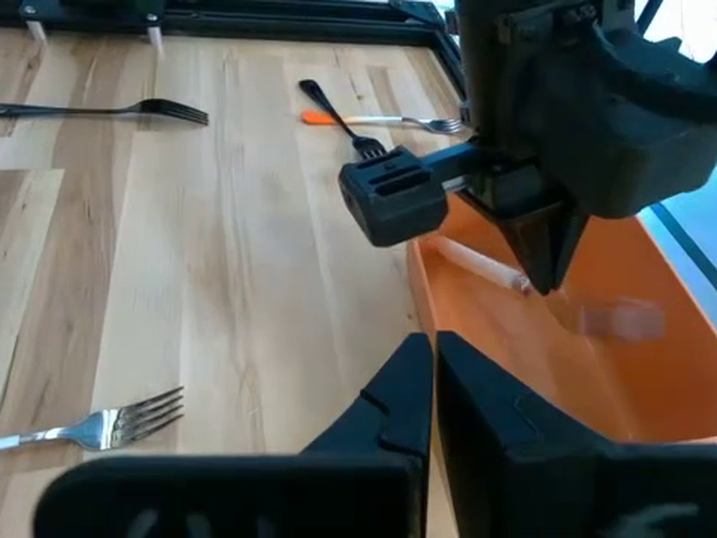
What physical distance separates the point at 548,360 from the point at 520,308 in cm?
4.3

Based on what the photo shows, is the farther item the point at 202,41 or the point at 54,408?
the point at 202,41

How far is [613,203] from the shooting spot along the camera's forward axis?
16.3 centimetres

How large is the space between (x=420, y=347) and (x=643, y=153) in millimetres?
108

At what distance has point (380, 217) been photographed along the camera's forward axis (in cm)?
19.3

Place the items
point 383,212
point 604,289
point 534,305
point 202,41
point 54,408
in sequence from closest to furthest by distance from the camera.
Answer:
point 383,212, point 54,408, point 604,289, point 534,305, point 202,41

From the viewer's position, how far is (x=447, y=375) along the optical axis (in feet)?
0.27

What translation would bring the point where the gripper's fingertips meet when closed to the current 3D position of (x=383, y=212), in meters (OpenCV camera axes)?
(-0.007, -0.041, 0.086)

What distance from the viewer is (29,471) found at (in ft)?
0.80

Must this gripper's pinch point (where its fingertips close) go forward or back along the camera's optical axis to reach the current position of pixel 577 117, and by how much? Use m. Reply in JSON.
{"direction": "forward", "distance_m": 0.055}

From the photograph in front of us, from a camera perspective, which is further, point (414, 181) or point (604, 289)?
point (604, 289)

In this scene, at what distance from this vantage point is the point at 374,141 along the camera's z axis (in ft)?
1.46

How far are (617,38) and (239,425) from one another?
0.25m

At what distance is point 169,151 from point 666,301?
37.9 centimetres

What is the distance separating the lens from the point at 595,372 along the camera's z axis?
309 millimetres

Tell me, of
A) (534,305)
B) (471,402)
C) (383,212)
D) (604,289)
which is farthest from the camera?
(534,305)

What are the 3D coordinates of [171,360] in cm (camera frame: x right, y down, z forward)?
(-10.9, 5.4, 28.9)

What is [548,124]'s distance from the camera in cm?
18.1

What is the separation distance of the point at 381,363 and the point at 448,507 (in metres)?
0.09

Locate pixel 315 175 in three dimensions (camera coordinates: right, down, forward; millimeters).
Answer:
(-35, -78, 412)

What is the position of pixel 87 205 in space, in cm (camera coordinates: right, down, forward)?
(-19.5, -4.6, 36.0)

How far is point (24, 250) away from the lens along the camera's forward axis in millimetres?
328

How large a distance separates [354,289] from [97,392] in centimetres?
16.4

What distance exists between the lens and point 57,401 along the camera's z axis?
26.6cm

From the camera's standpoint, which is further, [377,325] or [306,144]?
[306,144]

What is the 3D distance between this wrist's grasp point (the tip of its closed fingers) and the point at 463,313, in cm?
23.1

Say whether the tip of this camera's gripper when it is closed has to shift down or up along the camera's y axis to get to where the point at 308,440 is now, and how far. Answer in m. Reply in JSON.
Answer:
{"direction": "down", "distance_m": 0.075}
